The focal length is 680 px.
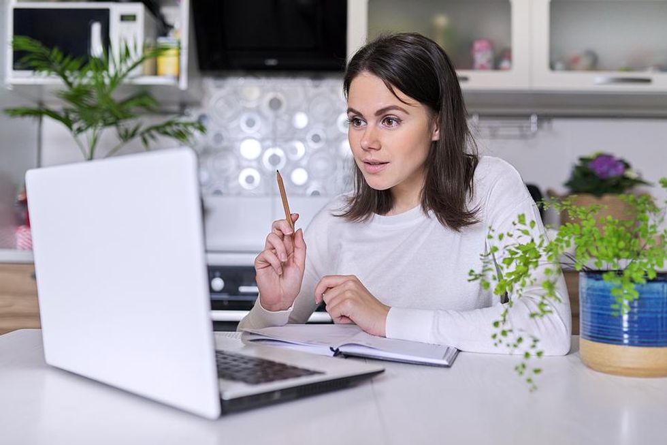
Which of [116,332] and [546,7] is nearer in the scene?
[116,332]

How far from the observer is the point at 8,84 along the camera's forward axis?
2617 millimetres

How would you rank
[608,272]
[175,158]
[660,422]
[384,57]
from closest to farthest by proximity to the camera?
[175,158] < [660,422] < [608,272] < [384,57]

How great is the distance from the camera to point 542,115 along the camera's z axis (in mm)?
2834

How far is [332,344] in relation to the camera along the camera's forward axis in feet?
3.18

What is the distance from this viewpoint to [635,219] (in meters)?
0.84

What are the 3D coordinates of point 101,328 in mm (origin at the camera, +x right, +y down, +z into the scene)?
(-245, 112, 718)

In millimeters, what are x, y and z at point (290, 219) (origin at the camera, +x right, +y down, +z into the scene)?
(-77, -6, 1232)

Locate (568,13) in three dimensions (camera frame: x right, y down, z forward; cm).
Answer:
(90, -80, 261)

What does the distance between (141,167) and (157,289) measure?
110 millimetres

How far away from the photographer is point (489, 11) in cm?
263

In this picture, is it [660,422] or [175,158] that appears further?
[660,422]

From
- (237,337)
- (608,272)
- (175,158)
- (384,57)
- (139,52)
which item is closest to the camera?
(175,158)

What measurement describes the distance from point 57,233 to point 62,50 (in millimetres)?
2012

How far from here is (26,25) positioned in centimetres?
253

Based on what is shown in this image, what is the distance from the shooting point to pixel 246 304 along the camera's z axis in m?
2.37

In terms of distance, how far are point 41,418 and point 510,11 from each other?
93.9 inches

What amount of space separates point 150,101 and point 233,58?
468 millimetres

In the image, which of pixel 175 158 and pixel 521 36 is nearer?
pixel 175 158

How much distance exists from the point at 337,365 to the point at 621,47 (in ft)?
7.52

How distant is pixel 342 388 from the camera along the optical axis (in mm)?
772

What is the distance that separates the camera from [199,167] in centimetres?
285

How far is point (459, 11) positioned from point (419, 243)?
1477 mm
